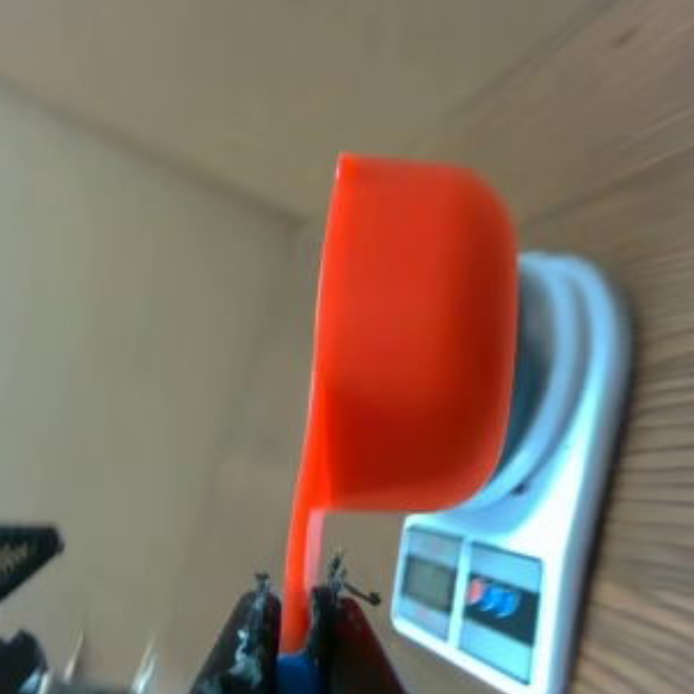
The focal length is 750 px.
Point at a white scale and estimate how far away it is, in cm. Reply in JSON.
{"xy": [492, 561], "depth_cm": 37.1}
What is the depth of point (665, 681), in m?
0.279
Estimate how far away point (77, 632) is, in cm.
110.6
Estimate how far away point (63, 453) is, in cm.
109.1
